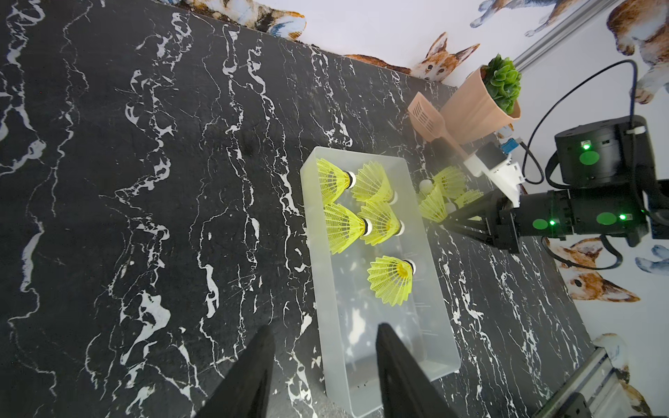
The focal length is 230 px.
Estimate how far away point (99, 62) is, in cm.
28.3
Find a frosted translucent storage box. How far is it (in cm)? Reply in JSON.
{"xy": [351, 312], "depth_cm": 31.8}
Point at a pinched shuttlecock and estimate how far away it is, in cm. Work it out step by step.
Pixel: (391, 272)
Endpoints: (367, 277), (411, 284)
Size in the image = √((411 - 367)² + (284 - 277)²) = 45 px
True size ≈ 6.1 cm
Depth = focal length × true size / size in the image = 230 × 6.1 / 45 = 31.2 cm
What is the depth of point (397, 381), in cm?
7.1
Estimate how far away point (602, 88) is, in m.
0.57
